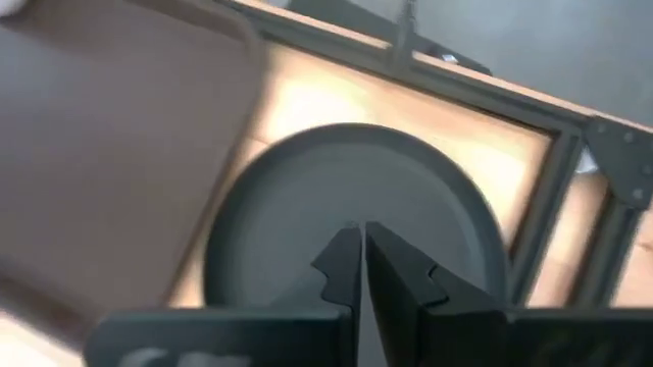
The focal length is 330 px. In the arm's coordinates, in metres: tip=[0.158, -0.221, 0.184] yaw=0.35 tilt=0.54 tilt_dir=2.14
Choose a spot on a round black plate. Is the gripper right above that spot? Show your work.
Round black plate: at (347, 194)
Going straight down, the gripper lands at: (364, 238)
Gap right in the image ≈ -0.016 m
Gap up in the image ≈ 0.039 m
Image right, in the arm's axes = (cos(yaw), sin(yaw)) = (cos(0.35), sin(0.35)) = (0.939, 0.343)
Image up, in the arm's axes = (-sin(yaw), cos(yaw)) = (-0.343, 0.939)
Move = gap right × image right + gap up × image up = -0.016 × (0.939, 0.343) + 0.039 × (-0.343, 0.939) = (-0.028, 0.031) m
Goal = tip + move = (0.158, -0.221) + (-0.028, 0.031) = (0.130, -0.190) m
Length of the move = √((-0.028)² + 0.031²) = 0.042 m
Lined up (within 0.02 m)? 0.042 ≥ 0.02, so no
